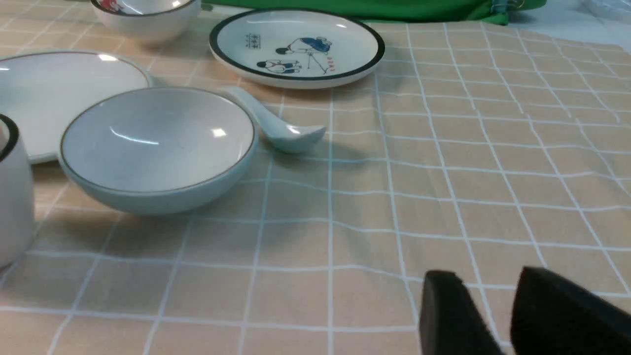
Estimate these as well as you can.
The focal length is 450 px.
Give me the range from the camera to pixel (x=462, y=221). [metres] 0.331 metres.
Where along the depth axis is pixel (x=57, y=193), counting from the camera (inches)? 12.6 inches.
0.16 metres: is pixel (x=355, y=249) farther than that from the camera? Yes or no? Yes.
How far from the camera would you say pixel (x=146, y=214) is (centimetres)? 28.4 centimetres.
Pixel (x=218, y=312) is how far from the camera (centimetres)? 25.8 centimetres.
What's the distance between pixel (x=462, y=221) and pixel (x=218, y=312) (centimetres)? 18.5 centimetres.
